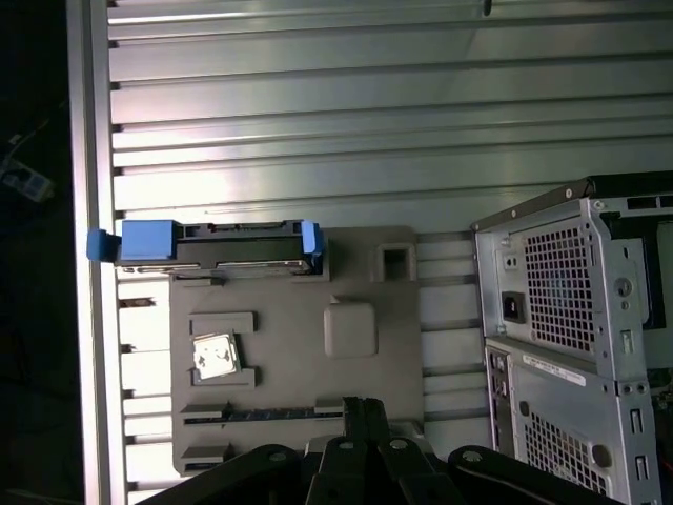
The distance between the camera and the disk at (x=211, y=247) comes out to 22 cm.
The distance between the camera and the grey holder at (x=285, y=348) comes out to 36 cm.
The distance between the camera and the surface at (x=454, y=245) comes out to 38 cm.
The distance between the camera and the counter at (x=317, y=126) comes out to 38 cm.
